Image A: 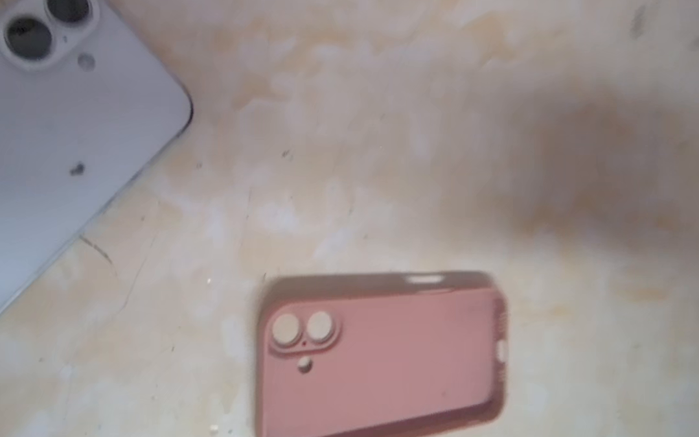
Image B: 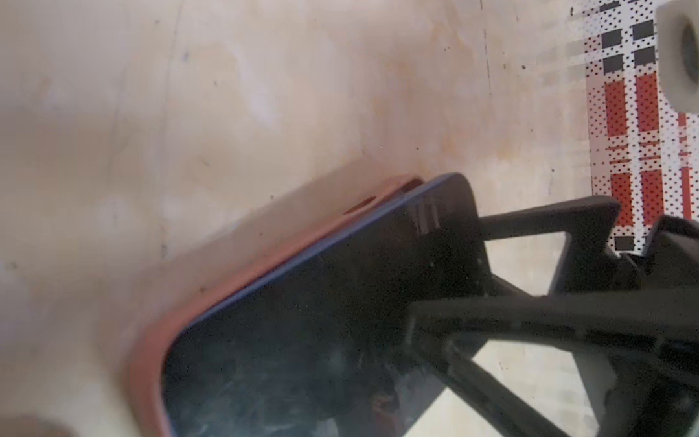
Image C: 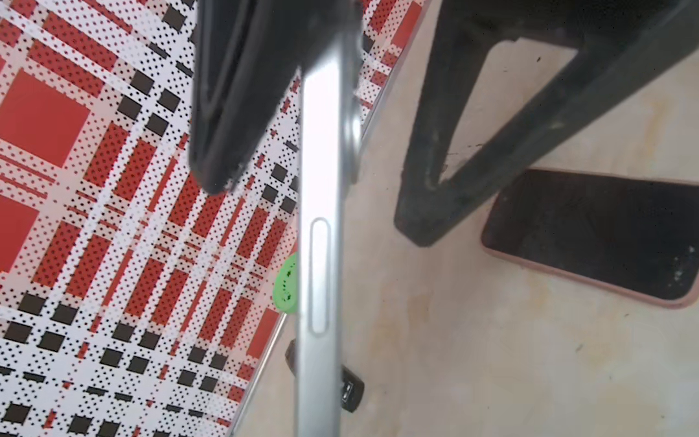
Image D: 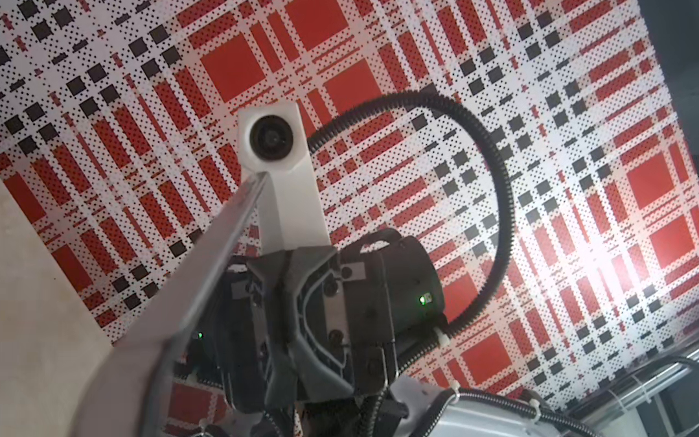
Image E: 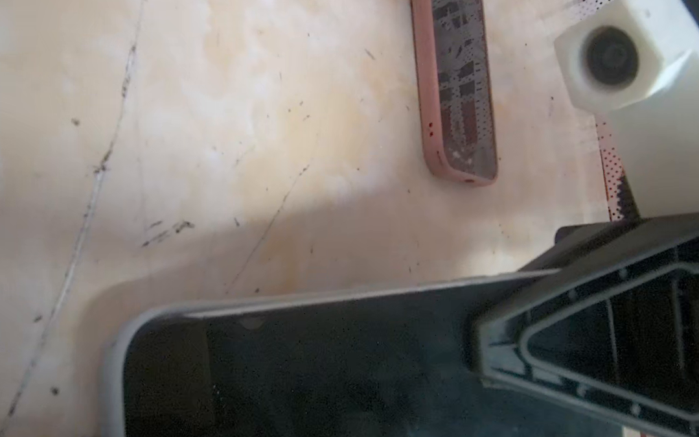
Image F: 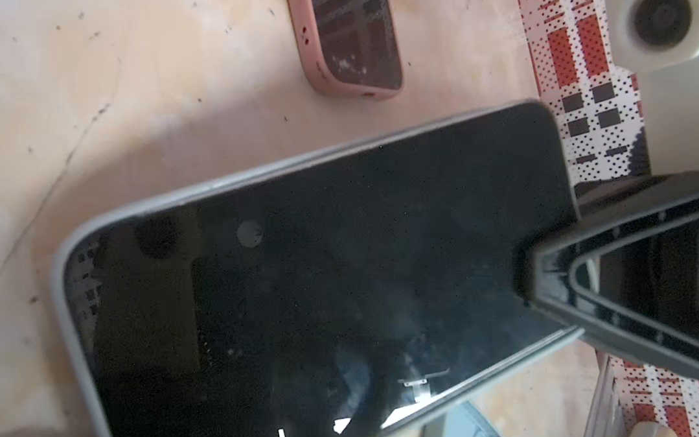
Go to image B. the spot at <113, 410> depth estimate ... 97 mm
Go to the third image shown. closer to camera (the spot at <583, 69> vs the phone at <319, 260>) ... the phone at <319, 260>
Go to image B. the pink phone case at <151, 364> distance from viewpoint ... 99 mm
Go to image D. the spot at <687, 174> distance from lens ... 782 mm
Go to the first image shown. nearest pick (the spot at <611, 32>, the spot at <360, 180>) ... the spot at <360, 180>
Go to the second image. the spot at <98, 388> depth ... 95 mm
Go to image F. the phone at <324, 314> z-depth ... 114 mm
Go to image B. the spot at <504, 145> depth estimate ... 323 mm
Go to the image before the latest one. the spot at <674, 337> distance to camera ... 138 mm
